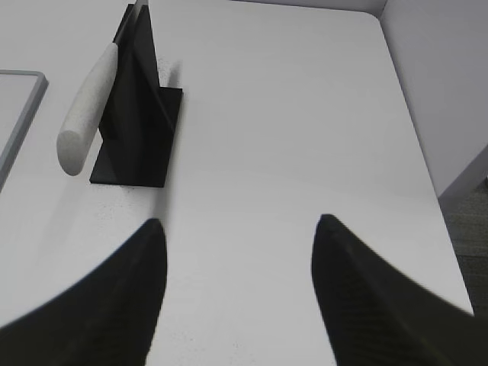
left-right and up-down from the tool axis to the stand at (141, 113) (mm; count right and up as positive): -102, -40
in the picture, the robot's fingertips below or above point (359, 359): above
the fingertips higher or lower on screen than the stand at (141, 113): lower
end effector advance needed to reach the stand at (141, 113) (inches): 11.6
